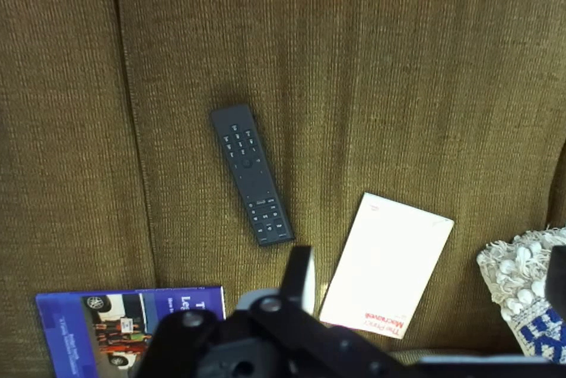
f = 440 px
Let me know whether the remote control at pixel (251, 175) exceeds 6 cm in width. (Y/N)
N
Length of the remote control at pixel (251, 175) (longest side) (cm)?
I make the remote control at pixel (251, 175) about 17.4 cm.
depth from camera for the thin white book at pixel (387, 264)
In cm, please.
The thin white book at pixel (387, 264) sits about 58.1 cm away.
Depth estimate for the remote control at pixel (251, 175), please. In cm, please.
51.3 cm from the camera.
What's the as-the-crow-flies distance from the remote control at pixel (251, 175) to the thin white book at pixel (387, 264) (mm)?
Best guess: 212 mm.
